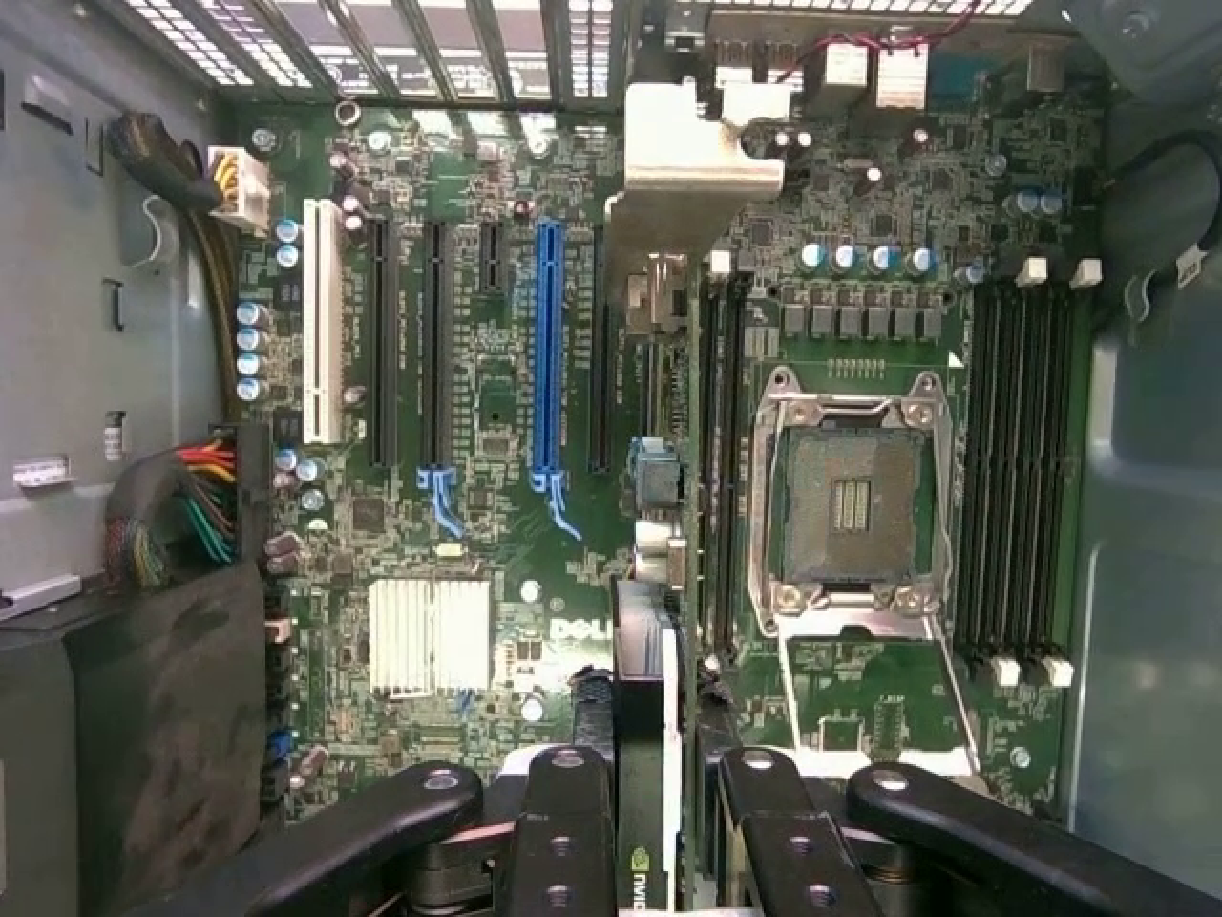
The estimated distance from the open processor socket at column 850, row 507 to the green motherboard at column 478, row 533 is 14.1 cm.
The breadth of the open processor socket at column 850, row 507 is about 7.7 cm.
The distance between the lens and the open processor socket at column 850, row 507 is 28.5 cm.
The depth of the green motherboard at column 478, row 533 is 28.3 cm.
